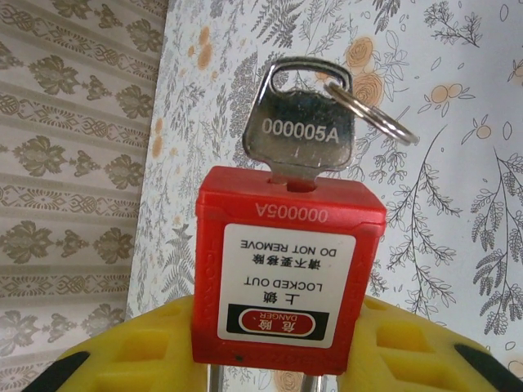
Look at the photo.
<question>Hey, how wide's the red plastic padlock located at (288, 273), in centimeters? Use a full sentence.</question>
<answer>The red plastic padlock located at (288, 273) is roughly 3.6 cm across.</answer>
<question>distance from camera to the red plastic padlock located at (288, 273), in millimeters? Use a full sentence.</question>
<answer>In this image, the depth of the red plastic padlock located at (288, 273) is roughly 67 mm.</answer>
